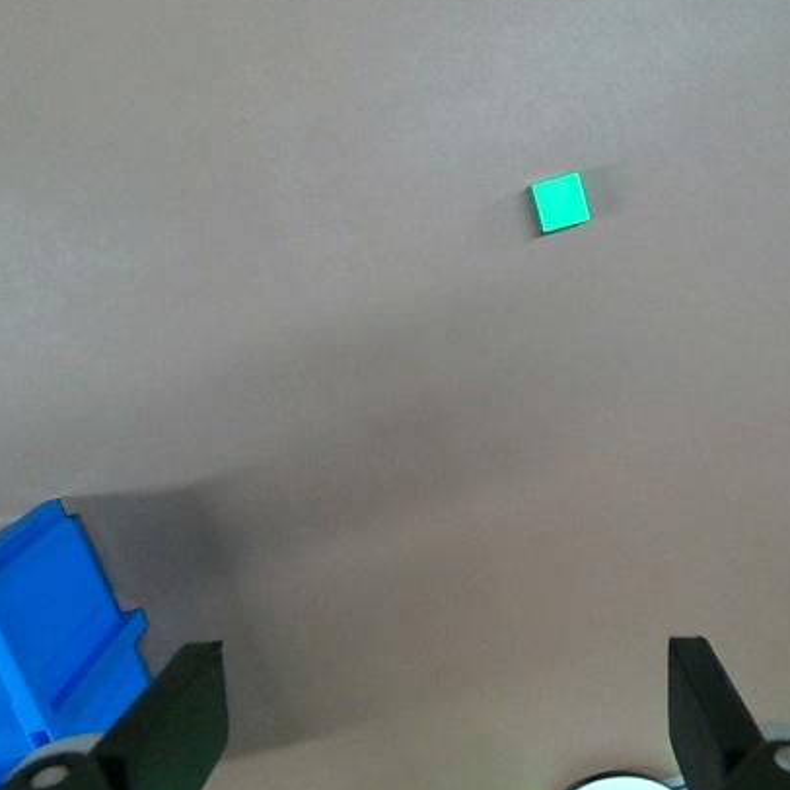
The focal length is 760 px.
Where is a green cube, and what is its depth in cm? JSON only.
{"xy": [559, 199], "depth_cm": 54.9}
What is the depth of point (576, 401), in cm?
61.1
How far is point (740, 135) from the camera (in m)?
0.557
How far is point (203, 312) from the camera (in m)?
0.589
